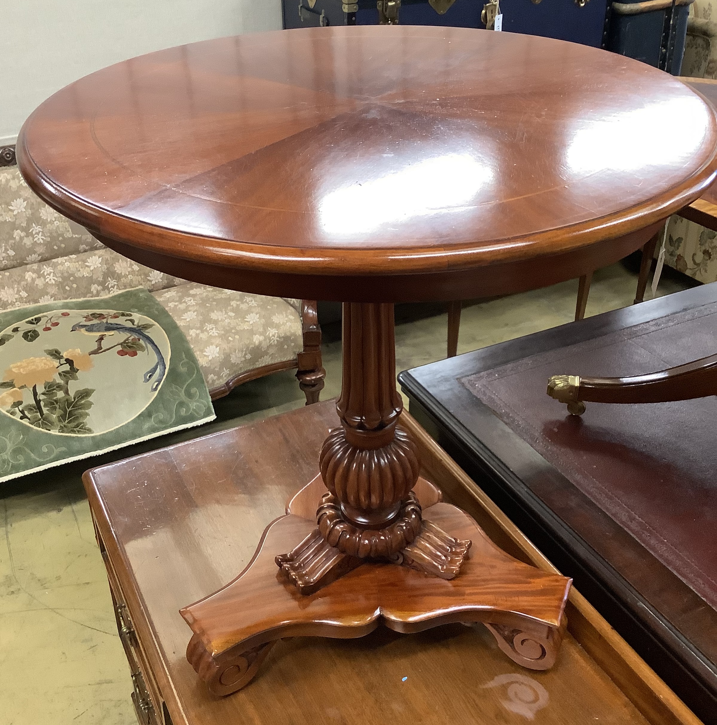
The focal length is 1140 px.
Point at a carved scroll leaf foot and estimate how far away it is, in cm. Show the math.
Position in the image: (226, 665)
Opposite edges: (191, 665), (260, 664)
Apparent span = sqrt((260 - 191)**2 + (665 - 664)**2) = 69 px
Real span ~ 9.0 cm
Distance from the camera = focal length * real span / apparent span = 1140 * 9.0 / 69 = 148.7 cm
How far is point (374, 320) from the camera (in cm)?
145.2
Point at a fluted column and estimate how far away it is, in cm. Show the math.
Position in the image: (371, 438)
Opposite edges: (367, 303), (373, 553)
Apparent span = sqrt((373 - 367)**2 + (553 - 303)**2) = 250 px
Real span ~ 33.9 cm
Distance from the camera = focal length * real span / apparent span = 1140 * 33.9 / 250 = 154.6 cm
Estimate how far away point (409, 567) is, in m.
1.627
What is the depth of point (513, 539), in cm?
168.9
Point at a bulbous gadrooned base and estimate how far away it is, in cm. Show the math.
Position in the image: (368, 536)
Opposite edges: (319, 529), (419, 531)
Apparent span = sqrt((419 - 319)**2 + (531 - 529)**2) = 100 px
Real span ~ 14.0 cm
Distance from the camera = focal length * real span / apparent span = 1140 * 14.0 / 100 = 159.6 cm
